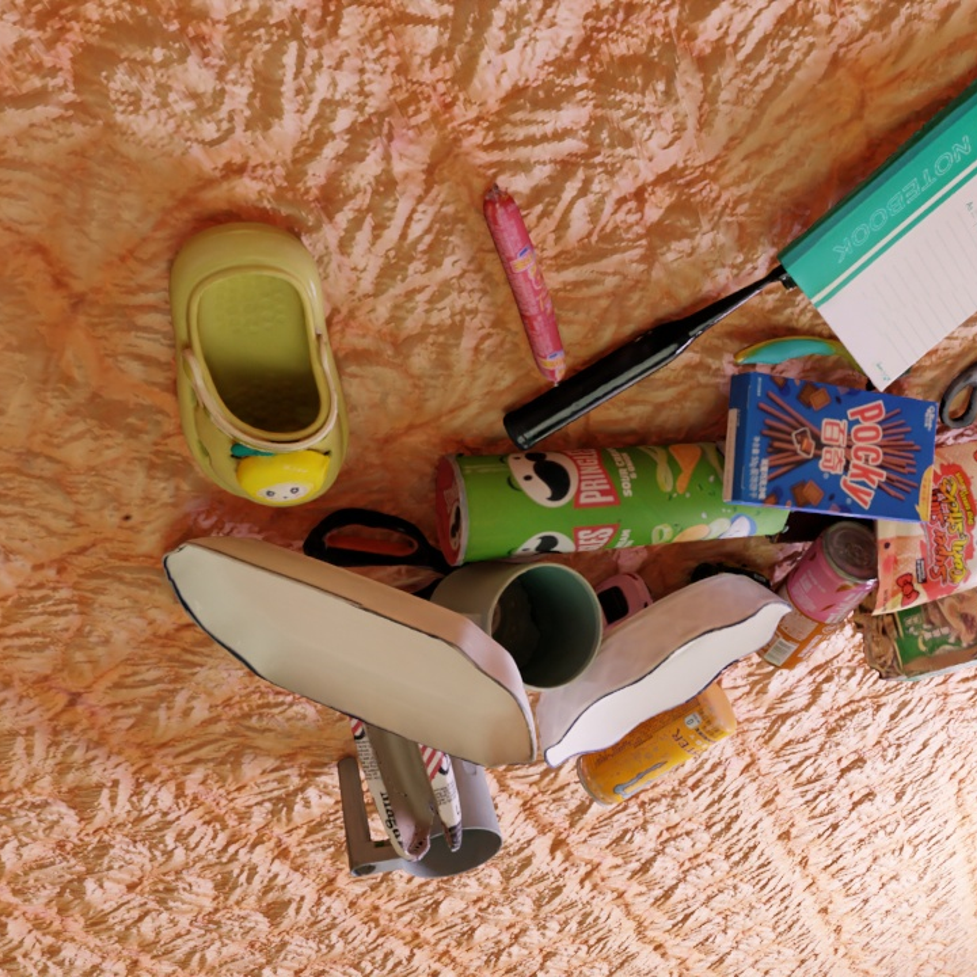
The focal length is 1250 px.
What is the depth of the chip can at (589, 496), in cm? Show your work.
Edge pixels: (438, 539), (786, 509)
True span across the view ~ 23.2 cm
Span in the image = sqrt((786 - 438)**2 + (539 - 509)**2) = 349 px
Depth = focal length * true span / span in the image = 1250 * 23.2 / 349 = 83.1 cm
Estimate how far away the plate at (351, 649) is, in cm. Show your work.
Edge pixels: (165, 572), (533, 716)
True span across the view ~ 24.7 cm
Span in the image = sqrt((533 - 165)**2 + (716 - 572)**2) = 395 px
Depth = focal length * true span / span in the image = 1250 * 24.7 / 395 = 78.2 cm
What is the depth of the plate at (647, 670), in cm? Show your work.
Edge pixels: (539, 748), (787, 601)
True span across the view ~ 20.7 cm
Span in the image = sqrt((787 - 539)**2 + (748 - 601)**2) = 288 px
Depth = focal length * true span / span in the image = 1250 * 20.7 / 288 = 89.8 cm
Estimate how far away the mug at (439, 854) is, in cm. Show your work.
Edge pixels: (342, 818), (497, 820)
True span across the view ~ 12.8 cm
Span in the image = sqrt((497 - 342)**2 + (820 - 818)**2) = 155 px
Depth = focal length * true span / span in the image = 1250 * 12.8 / 155 = 103.2 cm
